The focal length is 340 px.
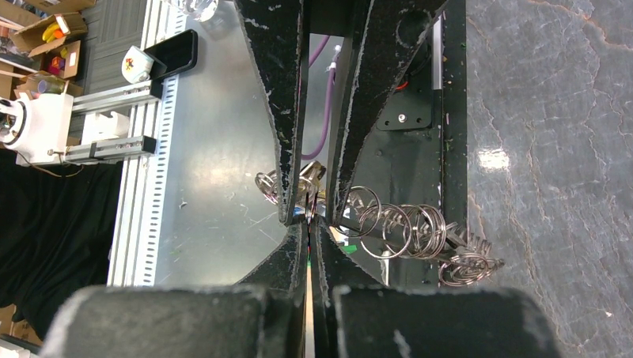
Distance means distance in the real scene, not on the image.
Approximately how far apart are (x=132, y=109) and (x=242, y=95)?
10.82 inches

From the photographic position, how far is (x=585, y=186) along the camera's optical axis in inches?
13.71

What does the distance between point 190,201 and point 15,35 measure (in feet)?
8.856

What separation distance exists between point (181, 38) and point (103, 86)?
1.877 metres

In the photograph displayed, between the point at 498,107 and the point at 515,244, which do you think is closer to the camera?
the point at 515,244

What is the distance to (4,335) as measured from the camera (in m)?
0.728

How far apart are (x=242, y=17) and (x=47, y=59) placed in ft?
10.015

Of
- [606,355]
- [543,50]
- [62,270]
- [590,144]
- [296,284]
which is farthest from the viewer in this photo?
[62,270]

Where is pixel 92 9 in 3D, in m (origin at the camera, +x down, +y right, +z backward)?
(-1.190, -1.576, -2.374)

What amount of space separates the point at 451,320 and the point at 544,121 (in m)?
0.424

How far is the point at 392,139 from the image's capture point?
0.441 meters

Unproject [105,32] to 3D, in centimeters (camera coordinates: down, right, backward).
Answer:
(-97.7, -140.0, -224.4)

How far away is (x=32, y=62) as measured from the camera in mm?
2363

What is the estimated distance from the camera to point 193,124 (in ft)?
1.979

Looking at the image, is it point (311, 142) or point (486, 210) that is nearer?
point (486, 210)

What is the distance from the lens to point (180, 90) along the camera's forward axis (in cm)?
63.4

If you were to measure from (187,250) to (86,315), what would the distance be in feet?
1.888

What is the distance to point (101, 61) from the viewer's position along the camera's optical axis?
7.217 feet

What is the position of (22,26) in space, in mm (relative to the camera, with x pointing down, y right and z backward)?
(-1071, -2061, -2369)

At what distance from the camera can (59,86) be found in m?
2.220

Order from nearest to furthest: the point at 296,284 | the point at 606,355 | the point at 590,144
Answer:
the point at 296,284
the point at 606,355
the point at 590,144

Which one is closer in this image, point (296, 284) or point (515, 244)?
point (296, 284)

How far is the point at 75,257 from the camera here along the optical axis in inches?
31.95
